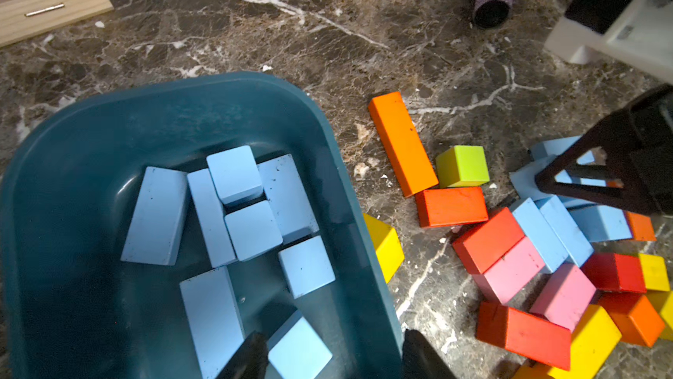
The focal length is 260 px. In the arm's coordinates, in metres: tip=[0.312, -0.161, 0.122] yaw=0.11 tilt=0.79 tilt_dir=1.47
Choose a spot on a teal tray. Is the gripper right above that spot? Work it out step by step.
Teal tray: pixel (85, 137)
Going straight down, the gripper lands at: (305, 312)
Gap right in the image ≈ -0.128 m
Gap up in the image ≈ 0.092 m
Image right, in the arm's axes = (cos(yaw), sin(yaw)) = (cos(0.11), sin(0.11)) = (0.994, 0.110)
Image up, in the arm's axes = (-sin(yaw), cos(yaw)) = (-0.110, 0.994)
Move = gap right × image right + gap up × image up = -0.128 × (0.994, 0.110) + 0.092 × (-0.110, 0.994) = (-0.137, 0.077) m
New position = tip + move = (0.312, -0.161) + (-0.137, 0.077) = (0.175, -0.084) m
Distance to move = √((-0.137)² + 0.077²) = 0.157 m
Lined up (within 0.02 m)? 0.157 ≥ 0.02, so no
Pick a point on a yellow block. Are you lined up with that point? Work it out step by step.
Yellow block: pixel (387, 246)
Going straight down, the gripper lands at: (305, 312)
Gap right in the image ≈ 0.061 m
Gap up in the image ≈ 0.042 m
Image right, in the arm's axes = (cos(yaw), sin(yaw)) = (cos(0.11), sin(0.11)) = (0.994, 0.110)
Image up, in the arm's axes = (-sin(yaw), cos(yaw)) = (-0.110, 0.994)
Move = gap right × image right + gap up × image up = 0.061 × (0.994, 0.110) + 0.042 × (-0.110, 0.994) = (0.056, 0.048) m
New position = tip + move = (0.312, -0.161) + (0.056, 0.048) = (0.368, -0.113) m
Distance to move = √(0.056² + 0.048²) = 0.074 m
Lined up (within 0.02 m)? 0.074 ≥ 0.02, so no
